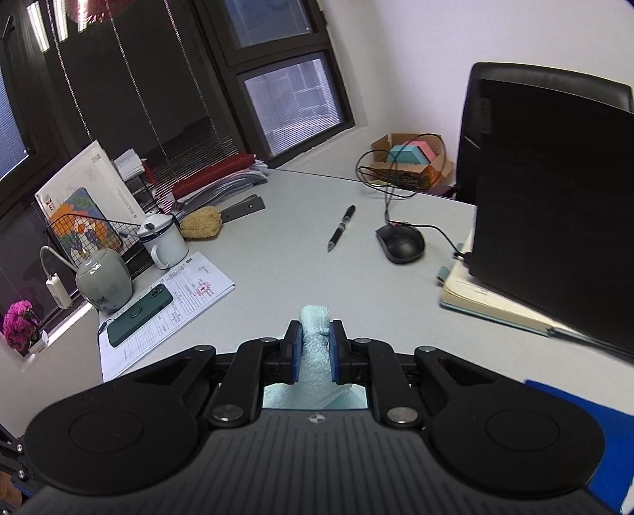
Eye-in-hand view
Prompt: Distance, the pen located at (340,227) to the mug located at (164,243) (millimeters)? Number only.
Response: 388

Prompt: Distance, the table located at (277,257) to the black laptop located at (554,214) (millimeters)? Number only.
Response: 435

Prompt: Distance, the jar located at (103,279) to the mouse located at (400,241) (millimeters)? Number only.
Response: 575

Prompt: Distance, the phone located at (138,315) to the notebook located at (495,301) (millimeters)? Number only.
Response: 579

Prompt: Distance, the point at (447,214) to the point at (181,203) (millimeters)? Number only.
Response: 701

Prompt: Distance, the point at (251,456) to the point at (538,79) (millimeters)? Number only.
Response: 858

